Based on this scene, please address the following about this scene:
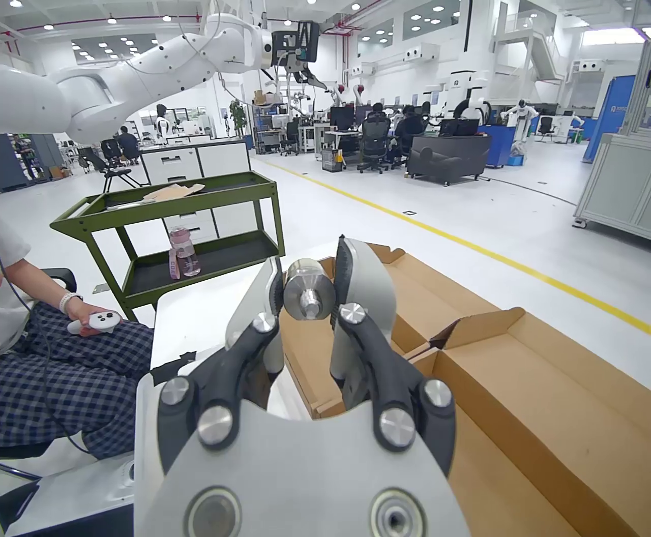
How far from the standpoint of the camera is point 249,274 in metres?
0.71

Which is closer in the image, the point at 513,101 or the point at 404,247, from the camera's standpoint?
the point at 404,247

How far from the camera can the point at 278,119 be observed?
5871 mm

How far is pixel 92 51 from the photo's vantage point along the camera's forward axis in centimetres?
520.4

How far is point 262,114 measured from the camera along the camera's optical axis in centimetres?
582.3

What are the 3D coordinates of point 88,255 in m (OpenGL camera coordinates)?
(-2.223, 0.043, -2.303)

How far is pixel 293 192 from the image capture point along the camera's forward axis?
3.55 m

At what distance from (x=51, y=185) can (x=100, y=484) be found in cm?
655.6

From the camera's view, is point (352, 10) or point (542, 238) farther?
point (352, 10)

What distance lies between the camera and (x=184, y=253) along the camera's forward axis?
1047 millimetres

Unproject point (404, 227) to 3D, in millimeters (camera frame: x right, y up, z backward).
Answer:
(861, 308, -2344)

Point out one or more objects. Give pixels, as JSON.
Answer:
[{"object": "small silver metal cylinder", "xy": [309, 296]}]

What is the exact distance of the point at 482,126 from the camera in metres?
3.78

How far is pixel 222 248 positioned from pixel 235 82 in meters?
6.33

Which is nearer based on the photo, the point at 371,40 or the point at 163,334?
the point at 163,334

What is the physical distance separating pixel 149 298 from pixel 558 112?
8401 mm

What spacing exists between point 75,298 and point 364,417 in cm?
90.2

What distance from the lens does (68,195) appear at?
3813 millimetres
